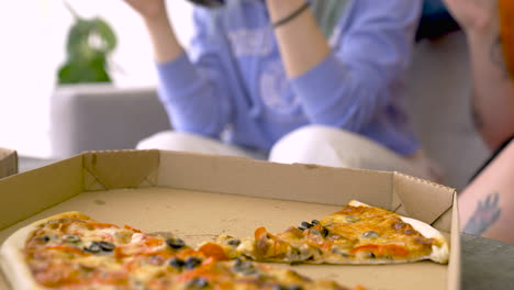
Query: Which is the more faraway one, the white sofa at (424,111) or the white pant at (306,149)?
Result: the white sofa
